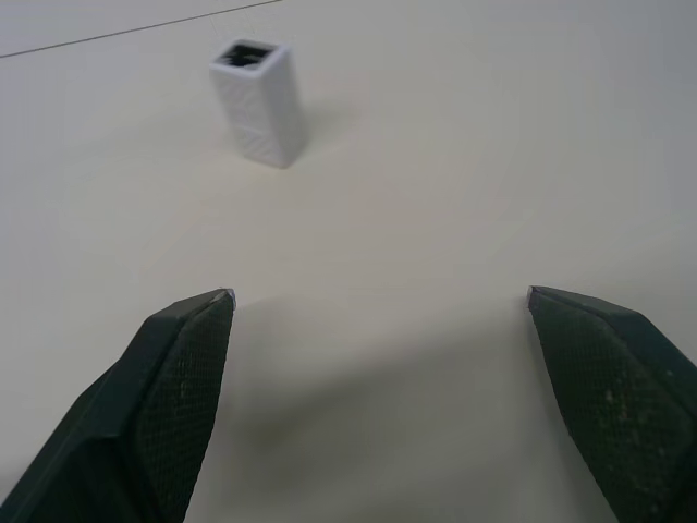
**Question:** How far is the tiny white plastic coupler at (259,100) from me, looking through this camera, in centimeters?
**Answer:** 11.5 cm

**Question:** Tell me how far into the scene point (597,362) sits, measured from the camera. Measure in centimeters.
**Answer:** 7.4 cm

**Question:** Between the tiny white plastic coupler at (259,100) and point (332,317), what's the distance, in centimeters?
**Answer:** 6.1 cm

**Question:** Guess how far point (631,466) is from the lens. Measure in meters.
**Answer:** 0.065 m

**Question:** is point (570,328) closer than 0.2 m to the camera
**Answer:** Yes

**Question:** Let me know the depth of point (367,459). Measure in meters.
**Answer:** 0.086 m

